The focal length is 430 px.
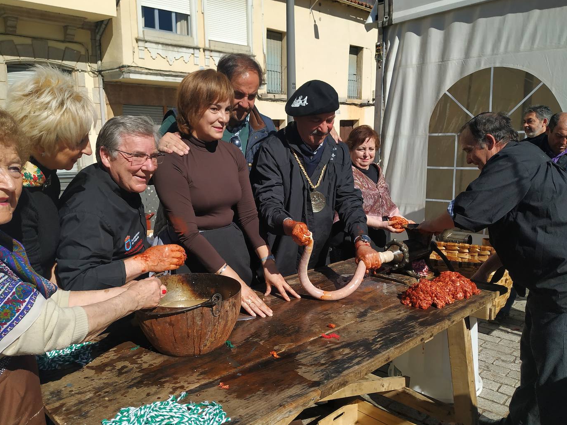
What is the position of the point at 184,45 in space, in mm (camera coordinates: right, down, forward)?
(-3029, -5103, 13029)

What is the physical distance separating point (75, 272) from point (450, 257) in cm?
347

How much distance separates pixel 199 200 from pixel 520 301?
13.9ft

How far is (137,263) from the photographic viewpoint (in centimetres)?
189

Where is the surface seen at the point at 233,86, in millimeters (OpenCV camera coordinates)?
(-319, -813, 2750)

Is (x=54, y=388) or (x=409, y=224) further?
(x=409, y=224)

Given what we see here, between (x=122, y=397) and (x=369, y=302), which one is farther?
(x=369, y=302)

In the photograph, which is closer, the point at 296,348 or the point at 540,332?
the point at 296,348

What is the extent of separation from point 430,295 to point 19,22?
12.1 metres

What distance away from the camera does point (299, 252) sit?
2856mm

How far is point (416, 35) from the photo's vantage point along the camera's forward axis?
5011 millimetres

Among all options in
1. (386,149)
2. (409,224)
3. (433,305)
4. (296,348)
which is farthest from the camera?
(386,149)

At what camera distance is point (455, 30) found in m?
4.69

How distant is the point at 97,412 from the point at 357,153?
2979 mm

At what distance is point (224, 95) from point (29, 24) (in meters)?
11.1

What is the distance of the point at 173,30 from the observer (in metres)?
13.2

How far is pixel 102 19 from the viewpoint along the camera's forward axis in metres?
11.7

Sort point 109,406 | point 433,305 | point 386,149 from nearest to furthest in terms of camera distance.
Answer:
point 109,406 < point 433,305 < point 386,149

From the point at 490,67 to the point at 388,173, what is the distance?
1.65 m

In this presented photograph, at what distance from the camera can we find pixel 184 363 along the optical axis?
1603mm

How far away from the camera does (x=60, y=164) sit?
187cm

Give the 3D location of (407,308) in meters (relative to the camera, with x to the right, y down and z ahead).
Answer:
(0.64, 0.49, 2.19)

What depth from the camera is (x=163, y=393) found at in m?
1.40
